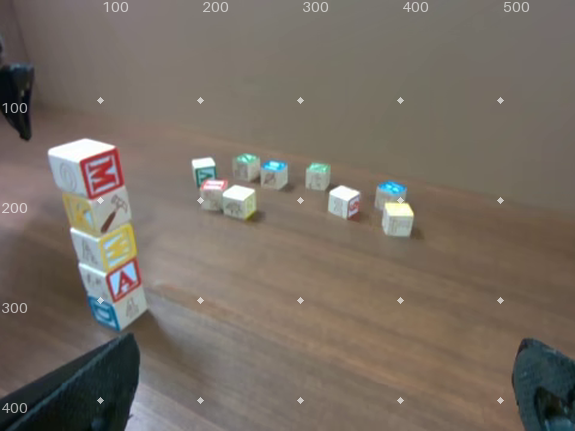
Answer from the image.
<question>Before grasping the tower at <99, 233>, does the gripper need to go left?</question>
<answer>Yes</answer>
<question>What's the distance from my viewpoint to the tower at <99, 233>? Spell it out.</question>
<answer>Twenty-seven centimetres</answer>
